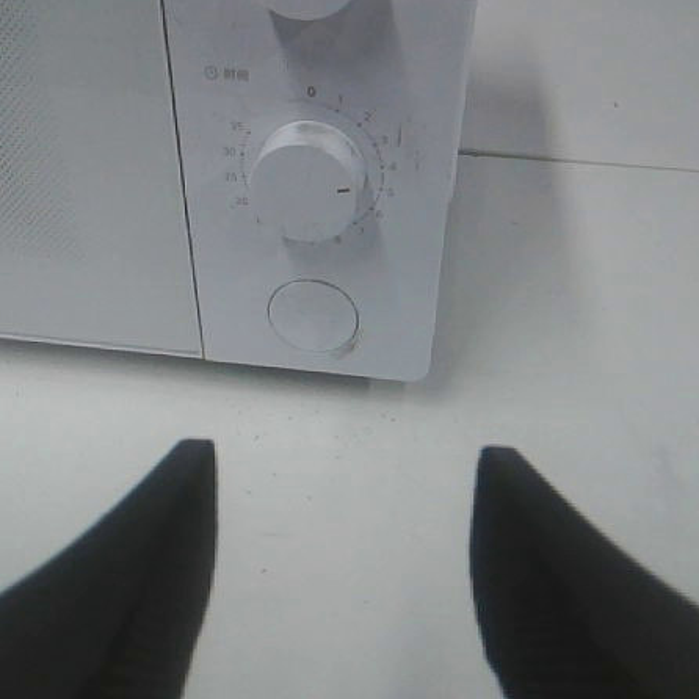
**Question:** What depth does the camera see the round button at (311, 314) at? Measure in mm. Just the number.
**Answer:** 296

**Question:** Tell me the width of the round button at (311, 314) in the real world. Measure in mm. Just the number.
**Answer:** 34

